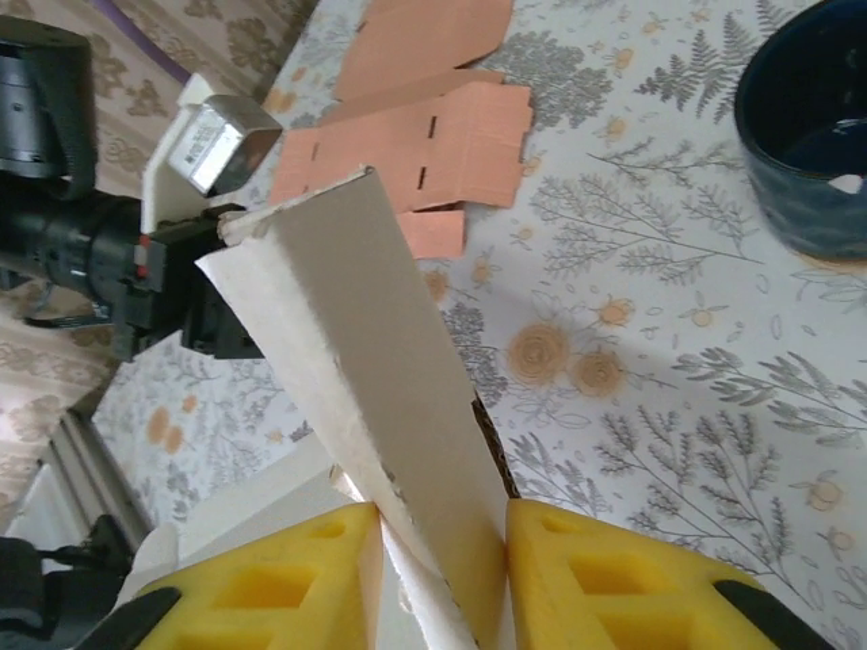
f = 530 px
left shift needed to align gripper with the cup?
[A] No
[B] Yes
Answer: A
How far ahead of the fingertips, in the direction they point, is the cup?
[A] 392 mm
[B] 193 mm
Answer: B
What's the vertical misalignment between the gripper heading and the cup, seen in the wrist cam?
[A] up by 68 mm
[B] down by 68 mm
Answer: A
